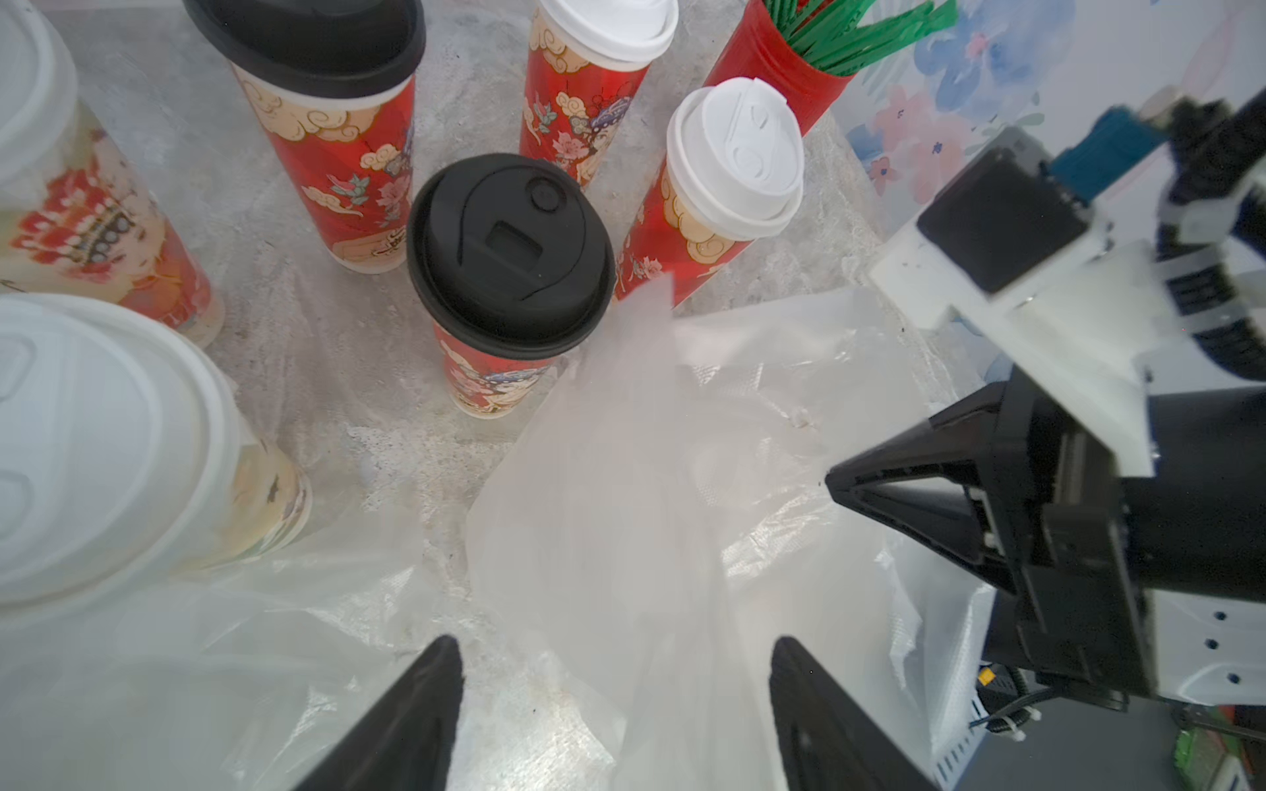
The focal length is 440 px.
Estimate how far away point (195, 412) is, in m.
0.134
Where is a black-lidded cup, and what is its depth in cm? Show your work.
Location: (512, 262)
Endpoints: (426, 307), (610, 244)
Size in pixels = sqrt((610 - 426)^2 + (307 - 244)^2) = 194 px
Physical size: about 8.0 cm
Distance = focal length * physical size / size in pixels = 440 * 8.0 / 194 = 18.1 cm
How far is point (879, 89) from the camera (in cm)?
60.2
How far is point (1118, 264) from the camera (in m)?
0.120
